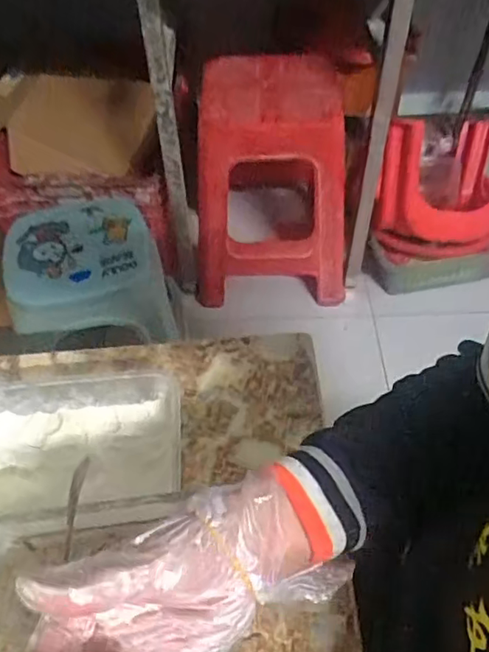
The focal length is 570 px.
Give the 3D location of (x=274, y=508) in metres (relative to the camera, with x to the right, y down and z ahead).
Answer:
(0.016, 0.100, 0.305)

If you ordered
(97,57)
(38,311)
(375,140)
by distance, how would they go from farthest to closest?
1. (97,57)
2. (375,140)
3. (38,311)

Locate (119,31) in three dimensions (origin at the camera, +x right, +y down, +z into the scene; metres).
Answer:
(-0.236, -0.554, 1.091)

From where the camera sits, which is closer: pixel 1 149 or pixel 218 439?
pixel 218 439

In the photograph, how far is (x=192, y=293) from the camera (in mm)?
1274

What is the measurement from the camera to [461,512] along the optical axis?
1.194 ft

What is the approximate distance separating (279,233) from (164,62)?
0.757 metres

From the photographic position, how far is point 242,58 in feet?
3.827

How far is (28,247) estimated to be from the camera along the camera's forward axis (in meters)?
1.003

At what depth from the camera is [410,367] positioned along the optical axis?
1.323 meters

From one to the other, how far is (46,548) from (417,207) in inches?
41.60

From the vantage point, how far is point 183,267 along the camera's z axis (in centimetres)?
125.3

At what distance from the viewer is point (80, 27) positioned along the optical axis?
1.114m

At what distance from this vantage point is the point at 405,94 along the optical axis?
1.553 meters

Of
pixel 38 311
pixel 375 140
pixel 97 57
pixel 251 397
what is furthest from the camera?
pixel 97 57

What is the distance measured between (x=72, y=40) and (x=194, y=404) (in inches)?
38.32

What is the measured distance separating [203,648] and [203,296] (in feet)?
3.448

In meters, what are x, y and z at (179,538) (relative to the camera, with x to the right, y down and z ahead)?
(-0.033, 0.108, 0.284)

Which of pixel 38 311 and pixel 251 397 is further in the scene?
pixel 38 311

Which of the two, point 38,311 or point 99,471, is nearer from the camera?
point 99,471

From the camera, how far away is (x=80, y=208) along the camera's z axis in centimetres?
109.0

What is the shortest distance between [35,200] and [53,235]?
7.59 inches

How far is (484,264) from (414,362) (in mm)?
268
